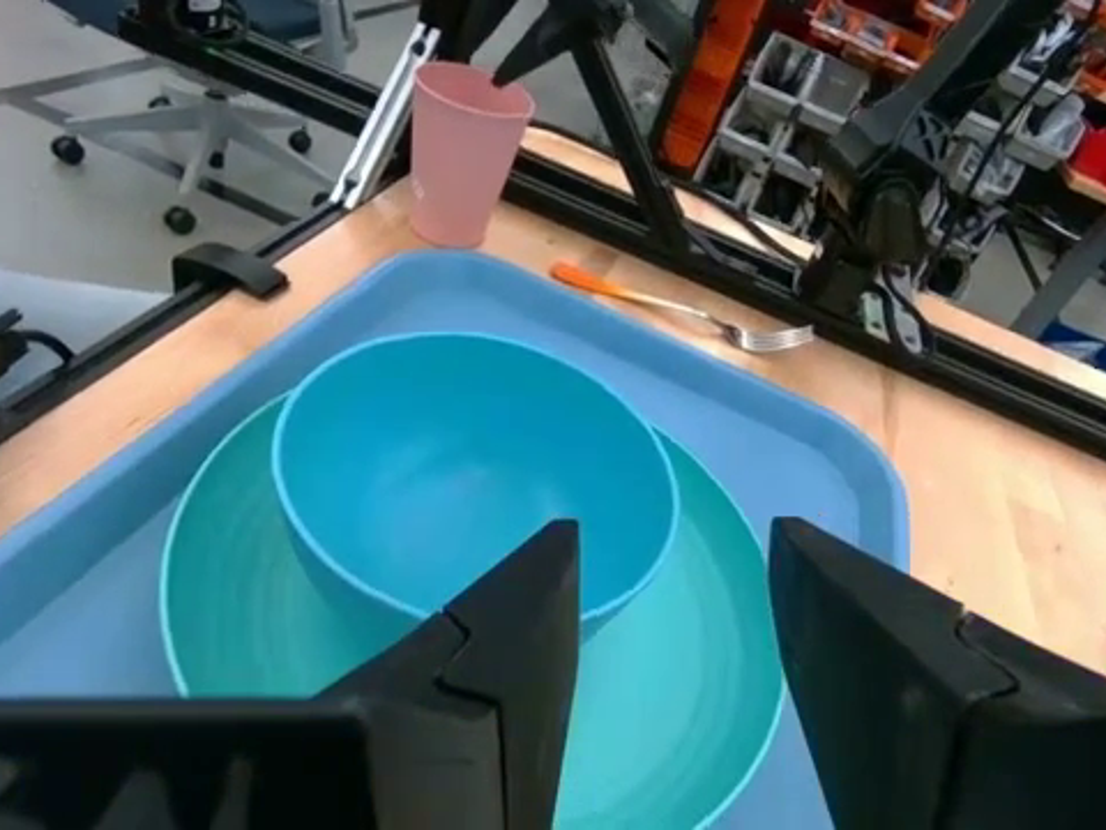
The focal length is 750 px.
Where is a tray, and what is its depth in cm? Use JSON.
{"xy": [35, 625], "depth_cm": 26.1}
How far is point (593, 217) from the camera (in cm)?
61.4
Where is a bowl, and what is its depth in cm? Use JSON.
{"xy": [455, 439], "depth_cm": 31.8}
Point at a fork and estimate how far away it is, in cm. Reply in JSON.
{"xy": [752, 342], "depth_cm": 56.8}
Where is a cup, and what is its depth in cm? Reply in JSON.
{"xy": [471, 116], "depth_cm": 47.7}
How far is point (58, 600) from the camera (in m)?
0.270
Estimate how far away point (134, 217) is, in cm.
179.6
